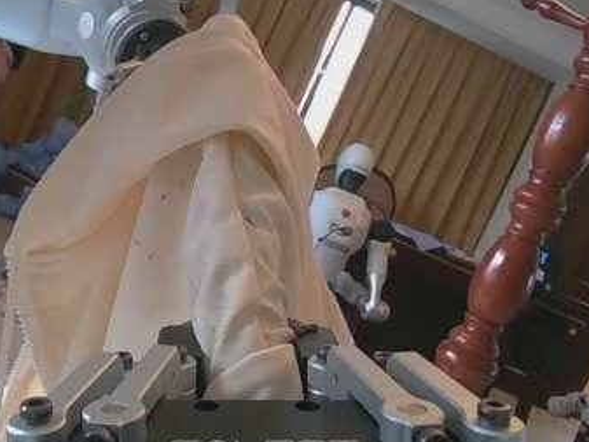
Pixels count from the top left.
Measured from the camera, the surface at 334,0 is 5.251 metres away.
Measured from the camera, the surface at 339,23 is 5.287 metres away.
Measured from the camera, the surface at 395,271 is 3.433 metres away.
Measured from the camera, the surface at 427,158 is 5.545 metres away.
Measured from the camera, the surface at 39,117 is 4.525 metres away.
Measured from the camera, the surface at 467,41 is 5.442 metres away.
